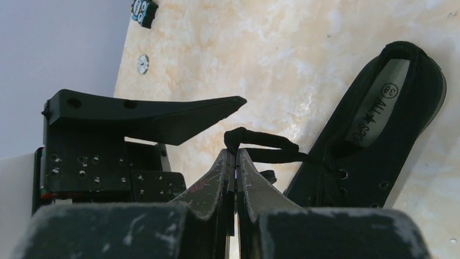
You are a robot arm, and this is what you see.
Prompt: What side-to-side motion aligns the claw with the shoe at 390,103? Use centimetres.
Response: 11.1cm right

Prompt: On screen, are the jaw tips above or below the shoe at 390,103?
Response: Below

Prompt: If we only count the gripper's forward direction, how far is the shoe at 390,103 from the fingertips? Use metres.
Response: Roughly 0.045m

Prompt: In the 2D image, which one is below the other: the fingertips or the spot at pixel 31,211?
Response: The spot at pixel 31,211

